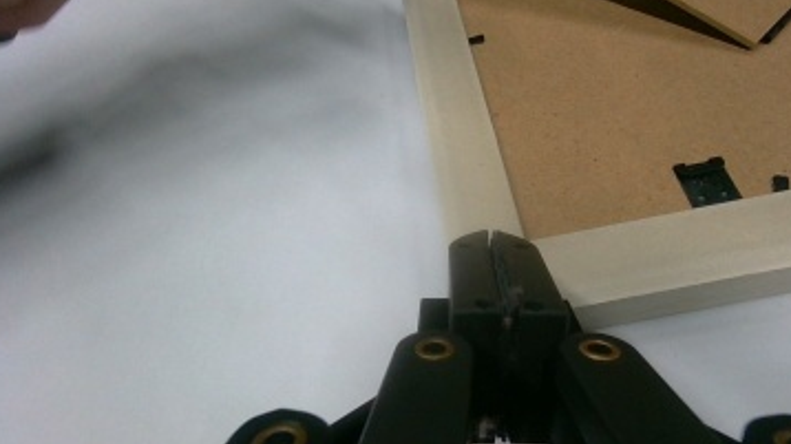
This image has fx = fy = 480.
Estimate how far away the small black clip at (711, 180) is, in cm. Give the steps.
True size ~ 1.6 cm
Endpoints: (680, 187), (730, 177)
Size in the image = sqrt((730 - 680)**2 + (187 - 177)**2) = 51 px
Distance from the camera = focal length * true size / size in the image = 480 * 1.6 / 51 = 15.1 cm
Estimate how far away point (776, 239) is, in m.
0.11
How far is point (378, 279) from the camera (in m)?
0.16
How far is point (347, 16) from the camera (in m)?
0.24
